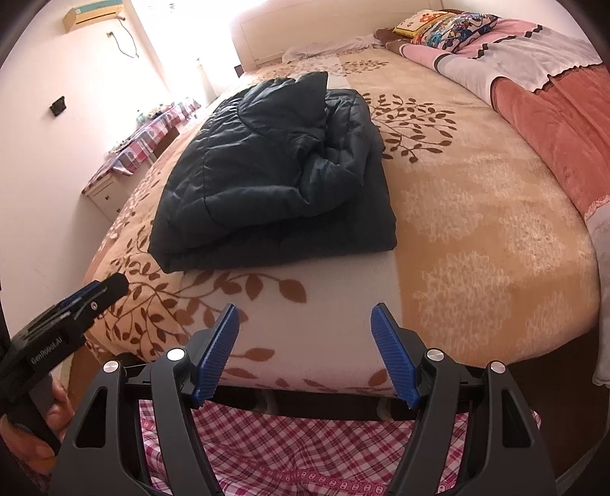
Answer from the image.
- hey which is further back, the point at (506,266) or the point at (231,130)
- The point at (231,130)
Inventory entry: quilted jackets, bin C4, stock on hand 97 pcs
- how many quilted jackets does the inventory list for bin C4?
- 97 pcs
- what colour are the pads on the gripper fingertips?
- blue
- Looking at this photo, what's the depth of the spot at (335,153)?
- 7.4 inches
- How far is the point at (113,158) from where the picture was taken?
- 46.5 inches
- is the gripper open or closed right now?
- The gripper is open, with nothing between its fingers.
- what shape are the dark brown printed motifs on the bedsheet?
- leaves on curving branches
